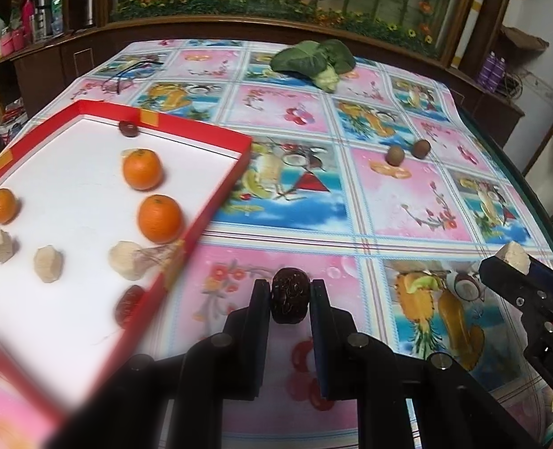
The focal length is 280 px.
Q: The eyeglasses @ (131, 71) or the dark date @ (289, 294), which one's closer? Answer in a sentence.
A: It looks like the dark date is nearer.
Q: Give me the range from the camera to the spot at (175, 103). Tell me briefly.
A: Estimated at 12.7 inches.
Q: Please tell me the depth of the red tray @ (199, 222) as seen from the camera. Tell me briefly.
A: Roughly 7.0 inches from the viewpoint.
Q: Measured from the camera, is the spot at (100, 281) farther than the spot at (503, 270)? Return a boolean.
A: true
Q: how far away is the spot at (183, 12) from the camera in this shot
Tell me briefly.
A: Approximately 36.7 inches.
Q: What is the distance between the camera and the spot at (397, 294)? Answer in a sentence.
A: It's about 7.3 inches away.
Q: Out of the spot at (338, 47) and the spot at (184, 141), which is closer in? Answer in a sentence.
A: The spot at (184, 141) is closest.
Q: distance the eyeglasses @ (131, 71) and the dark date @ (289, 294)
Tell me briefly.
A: Best guess: 19.4 inches.
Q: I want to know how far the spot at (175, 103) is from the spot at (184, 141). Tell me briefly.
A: Close to 4.2 inches.
